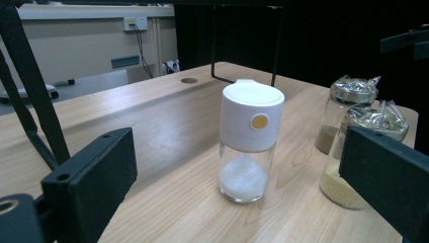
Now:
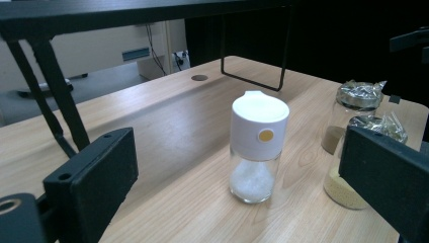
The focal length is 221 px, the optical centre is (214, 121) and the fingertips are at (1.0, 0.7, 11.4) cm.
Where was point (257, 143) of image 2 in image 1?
[250, 130]
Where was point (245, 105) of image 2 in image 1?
[237, 90]
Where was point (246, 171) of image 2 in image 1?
[237, 168]
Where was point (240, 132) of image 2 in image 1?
[231, 118]
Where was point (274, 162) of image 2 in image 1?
[268, 156]
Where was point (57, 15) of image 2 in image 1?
out of view
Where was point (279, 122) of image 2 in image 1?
[274, 106]
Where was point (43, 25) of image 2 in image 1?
out of view
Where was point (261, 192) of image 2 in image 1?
[253, 190]
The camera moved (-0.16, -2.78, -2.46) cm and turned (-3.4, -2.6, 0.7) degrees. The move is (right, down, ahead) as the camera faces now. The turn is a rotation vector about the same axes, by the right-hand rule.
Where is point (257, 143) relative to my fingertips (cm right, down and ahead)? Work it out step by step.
Same point in image 1: (250, 130)
Lens distortion: small
Corrected for the turn = (250, 130) rotated by (3.4, 2.6, -0.7) degrees = (260, 116)
Shift in y = 116 − 143 = -27 px
Pixels from centre = 116 − 121 = -5 px
Depth = (focal length × move down − pixels from centre × move ahead) / shift = (221 × (-2.78) − (-5) × (-2.46)) / (-27) = (-614.38 − 12.3) / (-27) = -626.68 / (-27) = 23.2 cm
Right of the camera = (x − centre x) × depth / focal length = (257 − 214) × 23.2 / 221 = 4.5 cm
Down from the camera = (y − centre y) × depth / focal length = (143 − 121) × 23.2 / 221 = 2.3 cm
From the fingertips = (right, down, depth) − fingertips = (4.5, 2.3, 23.2) − (1.0, 0.7, 11.4) = (3.5, 1.6, 11.8) cm
Between the fingers? no
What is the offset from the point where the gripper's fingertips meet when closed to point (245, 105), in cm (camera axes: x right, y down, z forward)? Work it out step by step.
Same point in image 1: (237, 90)
Lens distortion: small
Corrected for the turn = (237, 90) rotated by (3.4, 2.6, -0.7) degrees = (247, 76)
Shift in y = 76 − 105 = -29 px
Pixels from centre = 76 − 121 = -45 px
Depth = (focal length × move down − pixels from centre × move ahead) / shift = (221 × (-2.78) − (-45) × (-2.46)) / (-29) = (-614.38 − 110.7) / (-29) = -725.08 / (-29) = 25.0 cm
Right of the camera = (x − centre x) × depth / focal length = (245 − 214) × 25.0 / 221 = 3.5 cm
Down from the camera = (y − centre y) × depth / focal length = (105 − 121) × 25.0 / 221 = -1.8 cm
From the fingertips = (right, down, depth) − fingertips = (3.5, -1.8, 25.0) − (1.0, 0.7, 11.4) = (2.5, -2.5, 13.6) cm
Between the fingers? no
